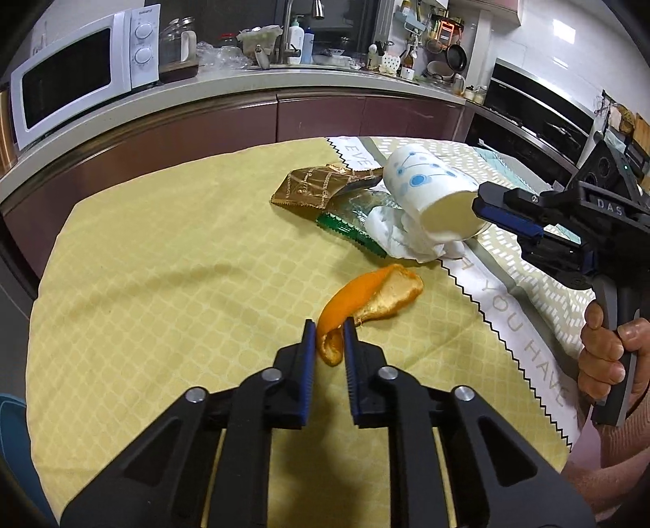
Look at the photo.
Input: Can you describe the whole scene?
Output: You are over a table covered with a yellow cloth, where an orange peel lies in front of a tipped paper cup, crumpled wrappers and a white tissue. Behind the table, a curved kitchen counter holds a microwave and a sink area with a tap. On the right, a person's hand holds another black gripper device.
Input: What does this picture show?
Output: Your gripper is reaching toward a piece of orange peel on a cloth-covered table in a kitchen, with a paper cup, crumpled wrappers and a tissue nearby.
Input: Are the camera and the crumpled white tissue at (402, 236) separated by more than 0.3 m?
Output: no
Input: Need depth of the orange peel at (367, 299) from the camera. Answer in m. Just the number.
Output: 0.137
Input: When you look at this photo, can you tell me which of the two, the yellow tablecloth at (162, 264) or pixel (292, 130), is positioned farther away from the camera that took it?
Output: pixel (292, 130)
Input: Which object, the gold wrapper at (316, 185) or the kitchen counter at (202, 87), has more distance to the camera?
Output: kitchen counter
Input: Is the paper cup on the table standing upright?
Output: No, the paper cup is lying tipped on its side.
